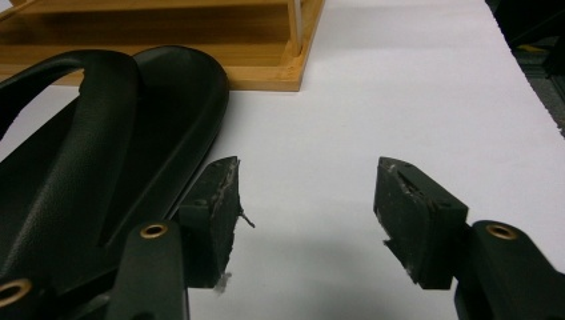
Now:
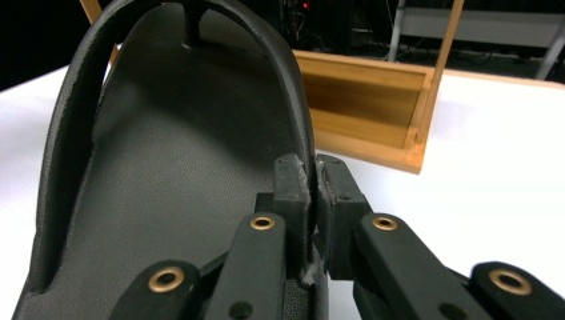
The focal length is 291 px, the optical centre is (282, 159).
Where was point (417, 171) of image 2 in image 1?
[296, 87]
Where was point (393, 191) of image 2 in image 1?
[268, 116]
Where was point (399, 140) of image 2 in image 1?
[275, 58]
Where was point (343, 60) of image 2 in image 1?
out of view
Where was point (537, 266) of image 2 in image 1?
[425, 161]
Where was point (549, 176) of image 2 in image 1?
[438, 63]
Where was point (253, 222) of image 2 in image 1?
on the gripper
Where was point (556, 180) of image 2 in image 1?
[445, 65]
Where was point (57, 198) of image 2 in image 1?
out of view
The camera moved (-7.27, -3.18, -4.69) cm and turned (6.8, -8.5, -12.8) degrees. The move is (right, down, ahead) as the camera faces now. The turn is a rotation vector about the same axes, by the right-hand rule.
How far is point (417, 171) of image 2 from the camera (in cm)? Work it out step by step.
Match in image 1: (296, 87)
Lens distortion: small
With the camera's turn undone = (296, 87) rotated by (-6.8, 8.5, 12.8) degrees = (351, 131)
Shift in x = 351 − 417 = -66 px
Pixels from centre = 351 − 282 = 69 px
Depth = (focal length × move right − pixels from centre × move ahead) ÷ shift = (291 × (-7.27) − 69 × (-4.69)) ÷ (-66) = (-2115.57 − (-323.61)) ÷ (-66) = -1791.96 ÷ (-66) = 27.2 cm
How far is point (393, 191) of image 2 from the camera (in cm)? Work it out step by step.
Match in image 1: (268, 116)
Lens distortion: small
With the camera's turn undone = (268, 116) rotated by (-6.8, 8.5, 12.8) degrees = (317, 153)
Shift in x = 317 − 393 = -76 px
Pixels from centre = 317 − 282 = 35 px
Depth = (focal length × move right − pixels from centre × move ahead) ÷ shift = (291 × (-7.27) − 35 × (-4.69)) ÷ (-76) = (-2115.57 − (-164.15)) ÷ (-76) = -1951.42 ÷ (-76) = 25.7 cm
